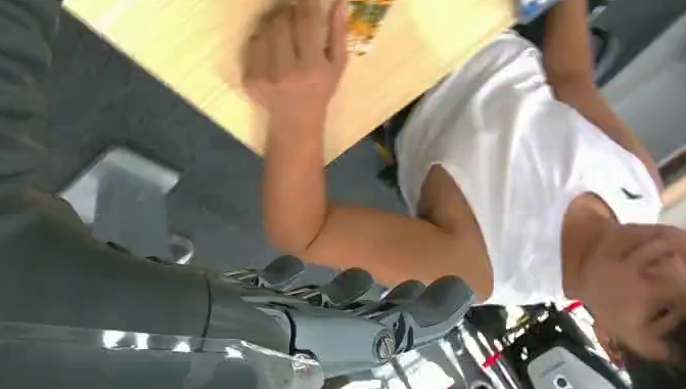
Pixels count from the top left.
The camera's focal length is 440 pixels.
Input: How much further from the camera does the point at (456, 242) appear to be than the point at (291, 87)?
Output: About 21.9cm
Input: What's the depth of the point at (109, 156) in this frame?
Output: About 137.0cm
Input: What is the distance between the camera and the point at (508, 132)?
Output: About 69.3cm
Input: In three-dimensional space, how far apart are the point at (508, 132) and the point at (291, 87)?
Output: About 41.0cm
